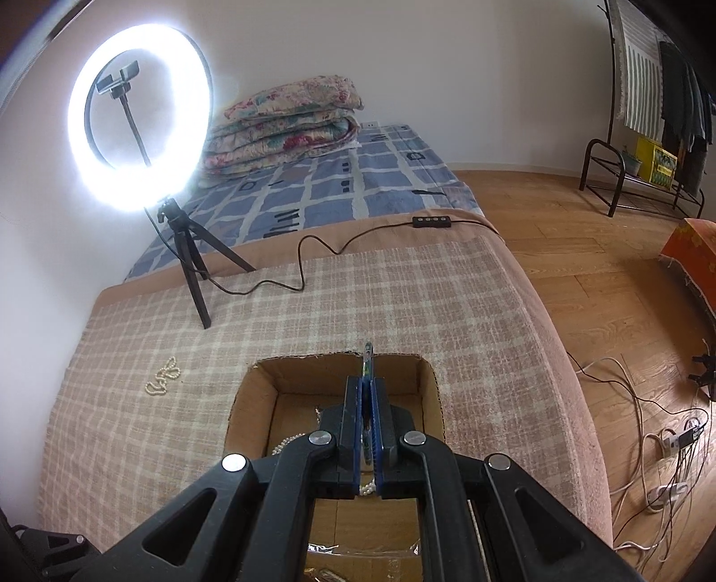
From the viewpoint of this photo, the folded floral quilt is 808 millimeters away.
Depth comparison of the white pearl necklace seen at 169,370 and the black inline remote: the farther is the black inline remote.
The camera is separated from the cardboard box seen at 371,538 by 175 millimeters.
